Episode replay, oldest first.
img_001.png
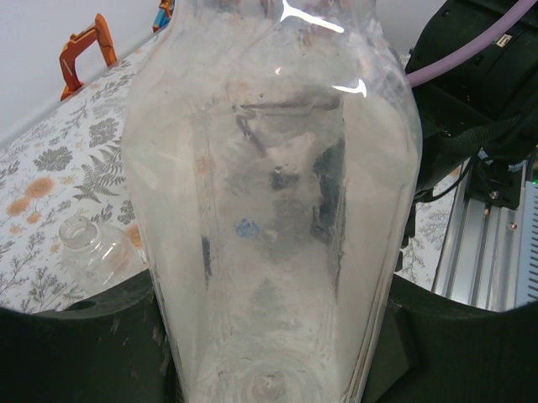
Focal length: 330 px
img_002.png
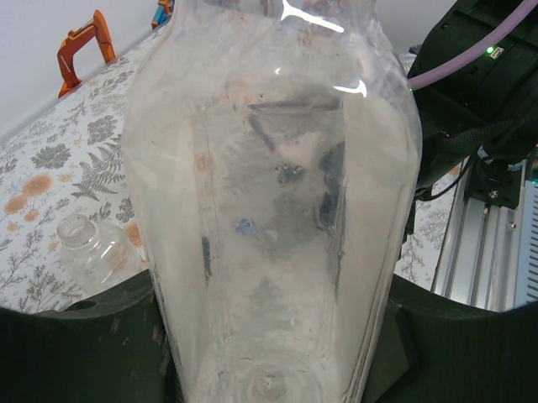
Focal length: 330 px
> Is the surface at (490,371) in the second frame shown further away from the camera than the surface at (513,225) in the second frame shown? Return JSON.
{"result": false}
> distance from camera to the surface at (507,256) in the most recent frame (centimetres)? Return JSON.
{"result_cm": 42.7}
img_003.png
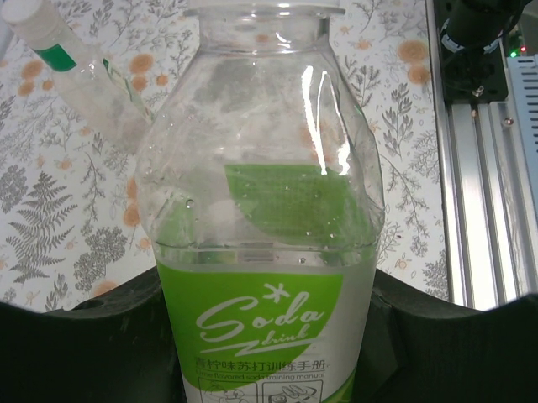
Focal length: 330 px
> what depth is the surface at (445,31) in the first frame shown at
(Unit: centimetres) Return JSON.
{"result_cm": 20.4}
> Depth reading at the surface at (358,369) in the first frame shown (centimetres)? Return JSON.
{"result_cm": 8.9}
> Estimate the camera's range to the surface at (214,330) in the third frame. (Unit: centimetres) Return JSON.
{"result_cm": 7.5}
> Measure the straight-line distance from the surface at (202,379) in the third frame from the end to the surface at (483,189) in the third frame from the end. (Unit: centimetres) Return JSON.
{"result_cm": 51.6}
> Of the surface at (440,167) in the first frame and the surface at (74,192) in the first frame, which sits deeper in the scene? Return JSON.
{"result": "surface at (74,192) in the first frame"}
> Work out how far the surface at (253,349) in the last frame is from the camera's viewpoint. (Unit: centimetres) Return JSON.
{"result_cm": 7.6}
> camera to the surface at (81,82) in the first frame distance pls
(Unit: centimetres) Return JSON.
{"result_cm": 69.6}
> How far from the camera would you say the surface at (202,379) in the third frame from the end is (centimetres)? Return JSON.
{"result_cm": 9.6}
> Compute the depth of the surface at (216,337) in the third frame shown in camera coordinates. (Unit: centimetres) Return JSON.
{"result_cm": 7.6}
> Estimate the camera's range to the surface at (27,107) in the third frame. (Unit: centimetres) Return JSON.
{"result_cm": 52.3}
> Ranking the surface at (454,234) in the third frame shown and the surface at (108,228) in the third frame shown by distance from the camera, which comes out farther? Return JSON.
{"result": "surface at (108,228) in the third frame shown"}
